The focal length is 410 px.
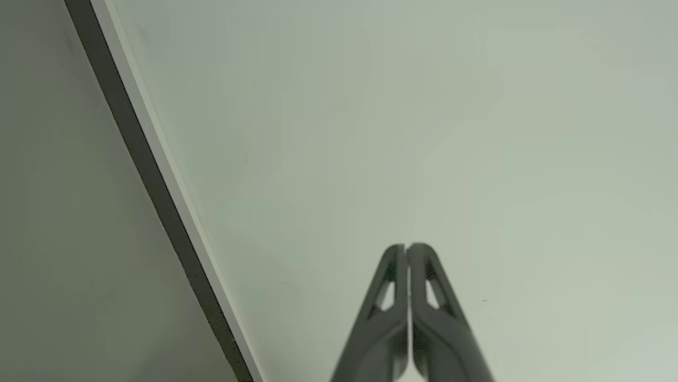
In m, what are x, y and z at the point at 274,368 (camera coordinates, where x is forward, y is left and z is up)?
(0.963, 0.153, -0.422)

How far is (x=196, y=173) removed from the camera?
750mm

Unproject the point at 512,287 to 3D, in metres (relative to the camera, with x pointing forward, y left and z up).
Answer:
(0.740, -0.337, -0.188)

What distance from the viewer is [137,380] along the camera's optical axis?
703 mm

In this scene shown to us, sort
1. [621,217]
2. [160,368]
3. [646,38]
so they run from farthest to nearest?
[160,368], [621,217], [646,38]

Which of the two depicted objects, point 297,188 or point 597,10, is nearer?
point 597,10

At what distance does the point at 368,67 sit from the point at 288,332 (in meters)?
0.59

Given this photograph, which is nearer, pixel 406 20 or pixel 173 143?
pixel 406 20

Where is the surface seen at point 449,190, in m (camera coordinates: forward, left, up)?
(0.673, -0.188, 0.001)

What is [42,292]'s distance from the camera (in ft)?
1.86

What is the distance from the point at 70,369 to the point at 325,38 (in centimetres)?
58.6

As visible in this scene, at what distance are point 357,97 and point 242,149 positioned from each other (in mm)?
214

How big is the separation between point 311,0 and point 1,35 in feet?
1.25

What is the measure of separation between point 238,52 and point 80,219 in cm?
33.5

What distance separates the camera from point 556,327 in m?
0.76

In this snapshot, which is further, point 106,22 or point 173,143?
point 173,143

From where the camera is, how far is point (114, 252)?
0.69 metres

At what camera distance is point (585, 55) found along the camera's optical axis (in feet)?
1.77

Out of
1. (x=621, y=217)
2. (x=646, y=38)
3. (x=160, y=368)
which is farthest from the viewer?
(x=160, y=368)

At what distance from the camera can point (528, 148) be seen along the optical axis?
2.022 ft

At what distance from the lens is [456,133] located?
2.061ft

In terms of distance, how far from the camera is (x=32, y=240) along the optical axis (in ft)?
1.85

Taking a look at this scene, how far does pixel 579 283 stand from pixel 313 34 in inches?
25.27
